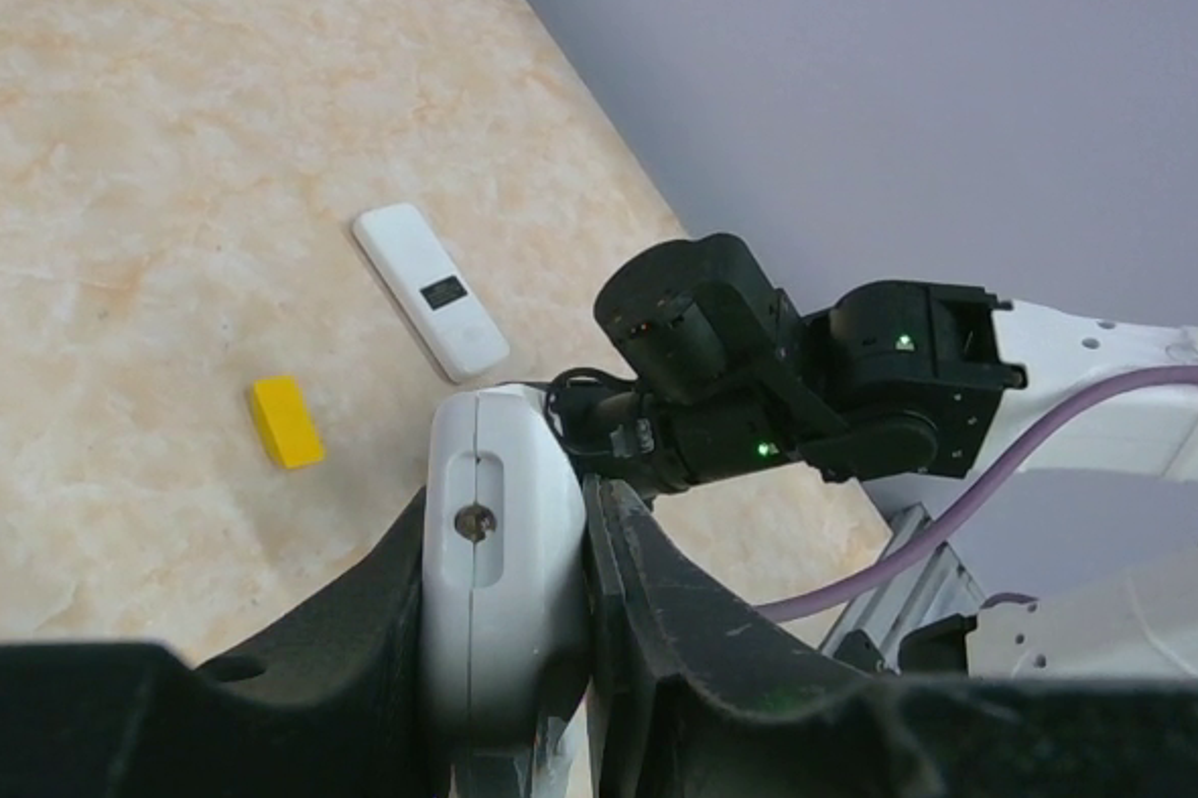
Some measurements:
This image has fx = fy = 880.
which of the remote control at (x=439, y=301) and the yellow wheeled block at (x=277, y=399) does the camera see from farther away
the remote control
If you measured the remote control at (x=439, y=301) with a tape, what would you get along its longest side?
about 13.3 cm
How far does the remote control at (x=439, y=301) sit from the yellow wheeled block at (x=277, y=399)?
about 14.7 cm
